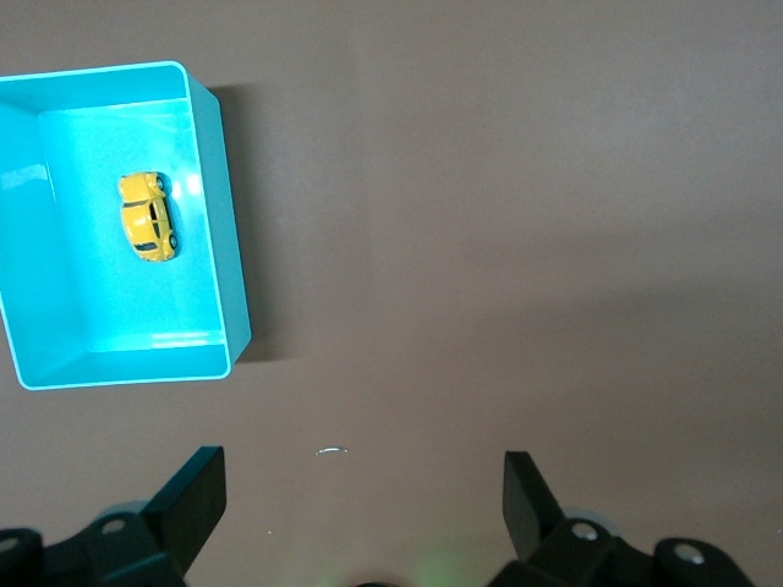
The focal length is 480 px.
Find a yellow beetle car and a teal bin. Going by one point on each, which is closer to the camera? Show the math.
Yellow beetle car: at (142, 190), depth ≈ 54.8 cm
Teal bin: at (96, 314), depth ≈ 60.6 cm
Comparison: 54.8 < 60.6
Closer: yellow beetle car
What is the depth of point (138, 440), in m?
0.64
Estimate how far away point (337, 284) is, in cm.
59.0
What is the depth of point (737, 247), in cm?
56.8
